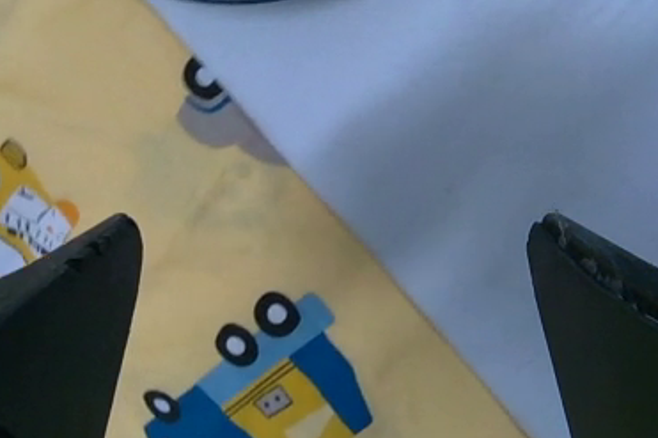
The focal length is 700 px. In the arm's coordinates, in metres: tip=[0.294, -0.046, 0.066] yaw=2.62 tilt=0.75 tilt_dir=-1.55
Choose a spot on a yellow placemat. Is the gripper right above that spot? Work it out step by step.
Yellow placemat: pixel (18, 103)
Going straight down, the gripper lands at: (445, 147)
Error right in the picture ≈ -0.181 m
Error up in the picture ≈ 0.001 m
Picture right, in the arm's axes = (cos(yaw), sin(yaw)) = (cos(2.62), sin(2.62)) = (-0.867, 0.498)
Picture up, in the arm's axes = (-sin(yaw), cos(yaw)) = (-0.498, -0.867)
Move = error right × picture right + error up × picture up = -0.181 × (-0.867, 0.498) + 0.001 × (-0.498, -0.867) = (0.156, -0.091) m
Target = tip + move = (0.294, -0.046) + (0.156, -0.091) = (0.450, -0.137) m
Length of the move = √(0.156² + (-0.091)²) = 0.181 m
Lined up (within 0.02 m)? 0.181 ≥ 0.02, so no
